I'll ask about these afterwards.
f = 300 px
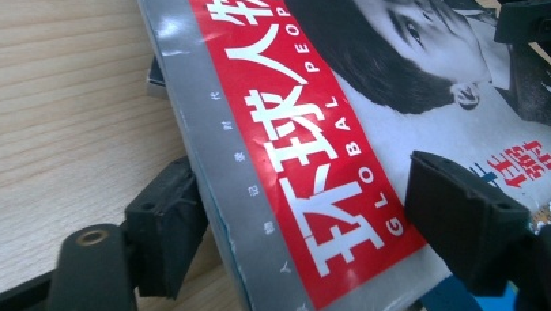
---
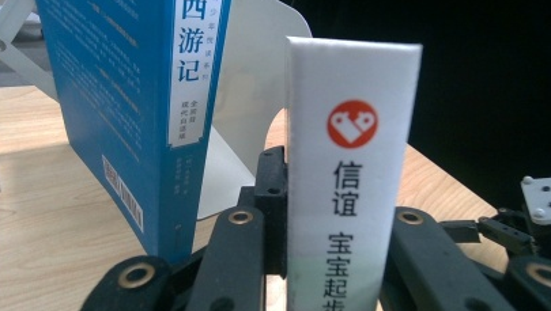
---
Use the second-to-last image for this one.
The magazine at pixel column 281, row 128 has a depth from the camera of 8.9 cm.
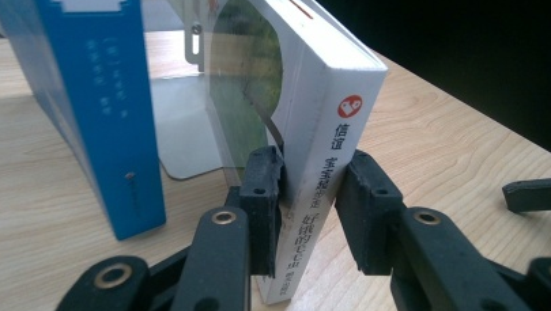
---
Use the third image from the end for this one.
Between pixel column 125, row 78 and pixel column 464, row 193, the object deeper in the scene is pixel column 125, row 78.
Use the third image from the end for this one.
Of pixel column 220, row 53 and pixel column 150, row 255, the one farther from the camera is pixel column 220, row 53.
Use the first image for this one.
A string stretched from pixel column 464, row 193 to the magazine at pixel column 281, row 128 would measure 5.1 cm.
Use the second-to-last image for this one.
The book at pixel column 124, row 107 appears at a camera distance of 16.5 cm.
